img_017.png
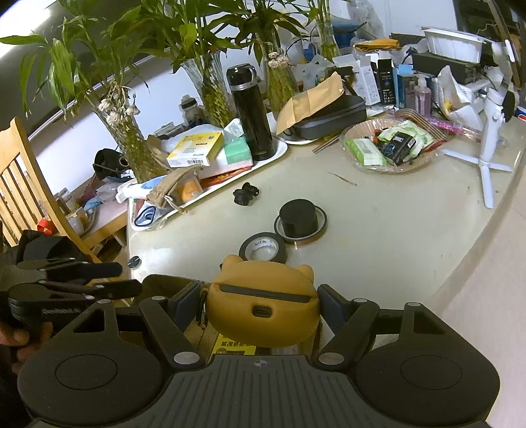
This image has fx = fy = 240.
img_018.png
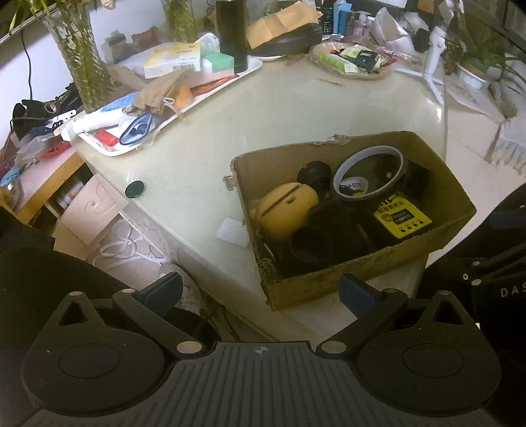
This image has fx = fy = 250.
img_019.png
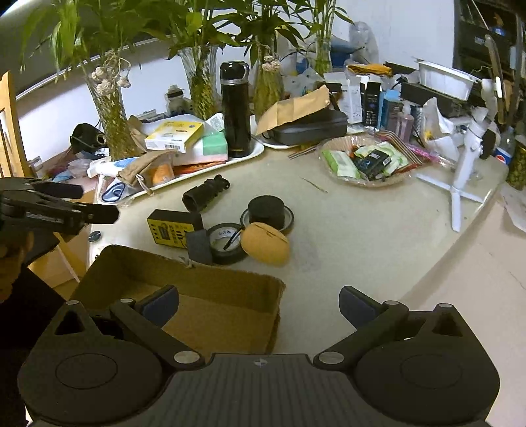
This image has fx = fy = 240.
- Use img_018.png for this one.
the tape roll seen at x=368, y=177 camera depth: 249 mm
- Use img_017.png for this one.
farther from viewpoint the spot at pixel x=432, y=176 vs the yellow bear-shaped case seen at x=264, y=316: The spot at pixel x=432, y=176
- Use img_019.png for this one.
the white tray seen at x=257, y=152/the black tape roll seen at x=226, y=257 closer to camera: The black tape roll
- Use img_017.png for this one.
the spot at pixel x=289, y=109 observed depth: 557 mm
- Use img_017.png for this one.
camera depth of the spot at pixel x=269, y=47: 495 mm
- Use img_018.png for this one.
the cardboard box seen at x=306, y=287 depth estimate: 181 mm
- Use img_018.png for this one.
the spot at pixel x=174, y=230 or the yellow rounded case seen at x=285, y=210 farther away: The spot at pixel x=174, y=230
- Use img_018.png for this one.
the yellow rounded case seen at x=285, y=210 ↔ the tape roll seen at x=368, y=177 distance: 106 mm
